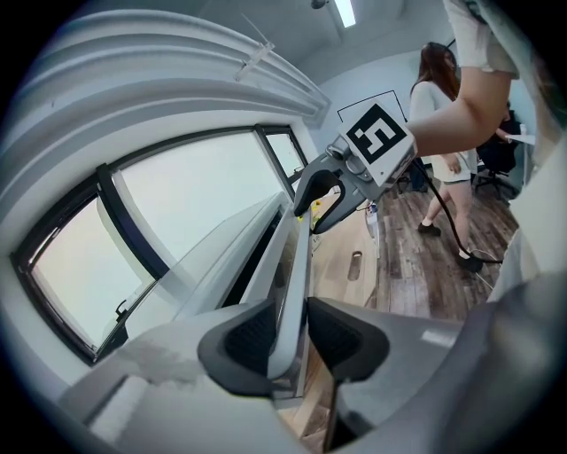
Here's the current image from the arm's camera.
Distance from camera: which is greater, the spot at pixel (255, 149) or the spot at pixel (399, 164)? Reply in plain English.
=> The spot at pixel (255, 149) sits farther back.
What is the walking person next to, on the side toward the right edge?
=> A dark office chair
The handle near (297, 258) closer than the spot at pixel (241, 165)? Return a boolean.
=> True
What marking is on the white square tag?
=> It has a black square with a blocky white pattern inside.
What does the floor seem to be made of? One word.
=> Wood
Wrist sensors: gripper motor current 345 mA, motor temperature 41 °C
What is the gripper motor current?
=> The gripper motor current is 345 mA.
